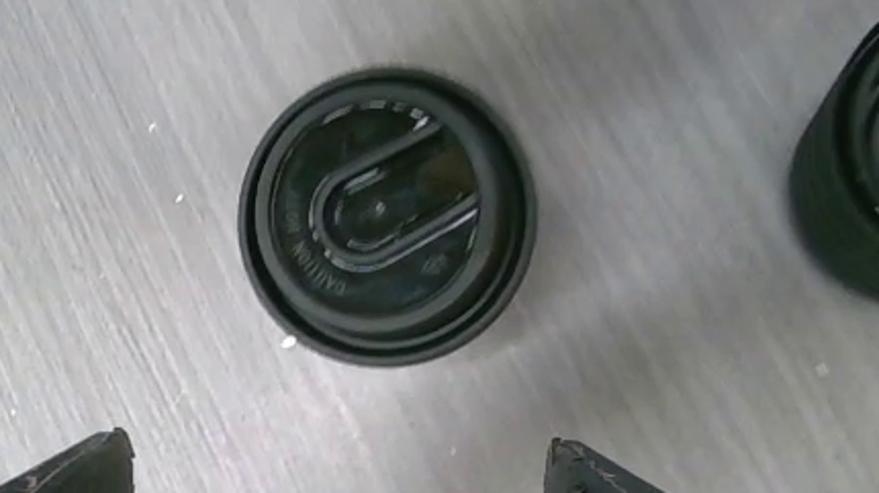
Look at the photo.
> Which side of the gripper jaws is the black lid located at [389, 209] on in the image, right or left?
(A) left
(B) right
B
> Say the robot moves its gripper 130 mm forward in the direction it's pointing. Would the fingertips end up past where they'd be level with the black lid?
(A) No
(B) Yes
B
